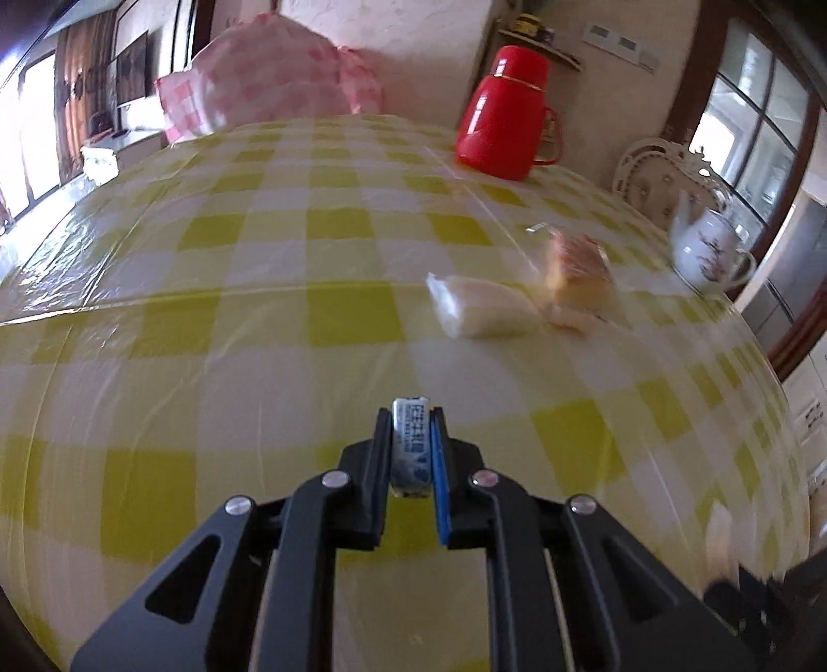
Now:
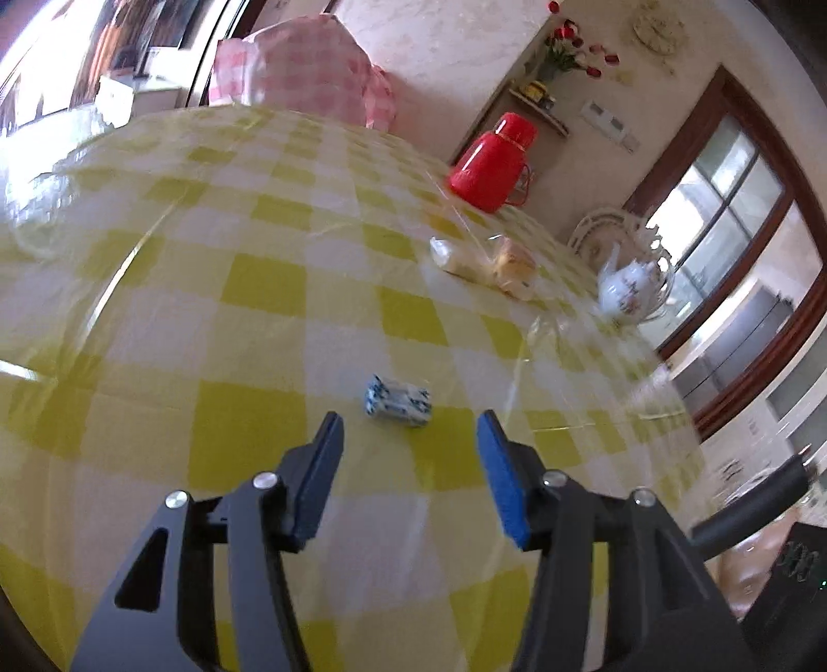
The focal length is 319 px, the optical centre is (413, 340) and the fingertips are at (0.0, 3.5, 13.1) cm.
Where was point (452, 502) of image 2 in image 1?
out of view
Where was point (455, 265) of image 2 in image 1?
[480, 323]
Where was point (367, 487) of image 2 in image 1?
out of view
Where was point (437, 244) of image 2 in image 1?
[438, 290]
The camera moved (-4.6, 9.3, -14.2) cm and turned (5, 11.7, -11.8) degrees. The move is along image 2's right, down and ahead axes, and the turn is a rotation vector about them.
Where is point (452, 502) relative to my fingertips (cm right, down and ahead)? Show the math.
In image 1: out of view, so can't triangulate
Depth ~ 15.7 cm
Right of the camera ~ 2.1 cm
Down from the camera ~ 8.8 cm
Offset = (right, down, depth) - fingertips = (2.1, 8.8, 15.7) - (0.0, 3.5, 13.1) = (2.1, 5.3, 2.6) cm
Is that point where the fingertips would close? no
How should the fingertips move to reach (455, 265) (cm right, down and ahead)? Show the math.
In image 1: (480, 323)
Lens distortion: small
Corrected for the turn = (480, 323) rotated by (-5, -11.7, 11.8) degrees = (413, 358)
Disparity in y = 358 - 265 = 93 px
Pixels from centre = 358 - 340 = 18 px
Depth = (focal length * move down - pixels from centre * move ahead) / disparity = (319 * 9.3 - 18 * (-14.2)) / 93 = (2966.7 - (-255.6)) / 93 = 3222.3 / 93 = 34.6 cm
Right of the camera ~ 4.7 cm
Down from the camera ~ -8.4 cm
Offset = (right, down, depth) - fingertips = (4.7, -8.4, 34.6) - (0.0, 3.5, 13.1) = (4.7, -11.9, 21.5) cm
Is that point where the fingertips would close? no
